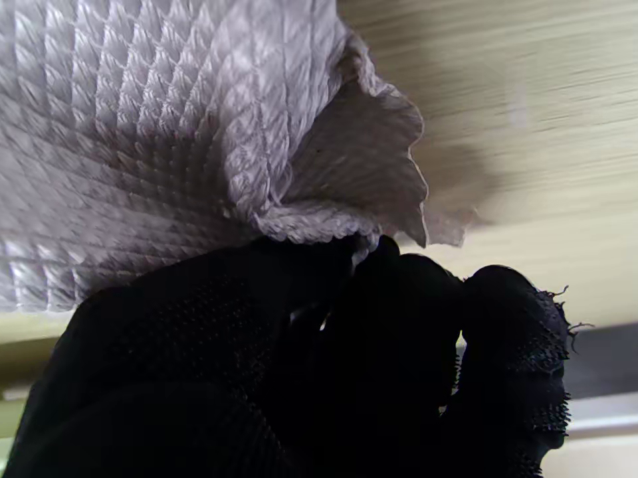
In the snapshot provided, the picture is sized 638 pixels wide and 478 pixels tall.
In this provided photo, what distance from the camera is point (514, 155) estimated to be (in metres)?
0.099

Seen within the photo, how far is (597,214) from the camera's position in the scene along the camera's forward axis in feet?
0.487

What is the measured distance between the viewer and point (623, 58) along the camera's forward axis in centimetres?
7.4

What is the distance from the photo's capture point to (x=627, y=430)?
0.500 metres

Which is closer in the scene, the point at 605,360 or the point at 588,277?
the point at 588,277

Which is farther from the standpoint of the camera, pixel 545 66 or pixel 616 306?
pixel 616 306

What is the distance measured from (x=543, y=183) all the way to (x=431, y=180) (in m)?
0.038

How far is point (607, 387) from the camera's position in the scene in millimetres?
522

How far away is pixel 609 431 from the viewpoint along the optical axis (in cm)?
50.3

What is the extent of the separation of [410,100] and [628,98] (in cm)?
4.9

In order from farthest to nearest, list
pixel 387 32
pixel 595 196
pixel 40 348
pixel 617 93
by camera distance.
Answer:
pixel 40 348, pixel 595 196, pixel 617 93, pixel 387 32

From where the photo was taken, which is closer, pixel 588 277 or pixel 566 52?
pixel 566 52

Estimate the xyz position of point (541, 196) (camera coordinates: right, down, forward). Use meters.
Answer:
(0.071, -0.014, 0.125)

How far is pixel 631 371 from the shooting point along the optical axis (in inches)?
20.81

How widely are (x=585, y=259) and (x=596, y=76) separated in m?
0.160

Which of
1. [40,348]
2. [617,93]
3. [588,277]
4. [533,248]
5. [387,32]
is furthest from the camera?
[588,277]

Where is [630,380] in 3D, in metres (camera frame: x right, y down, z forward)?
(0.415, 0.191, 0.523)

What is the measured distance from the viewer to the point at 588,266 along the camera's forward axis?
22.0cm

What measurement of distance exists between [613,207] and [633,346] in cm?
53.9

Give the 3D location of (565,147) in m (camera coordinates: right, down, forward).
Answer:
(0.062, -0.023, 0.100)

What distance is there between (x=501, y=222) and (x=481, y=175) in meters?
0.042

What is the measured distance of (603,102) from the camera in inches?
3.35
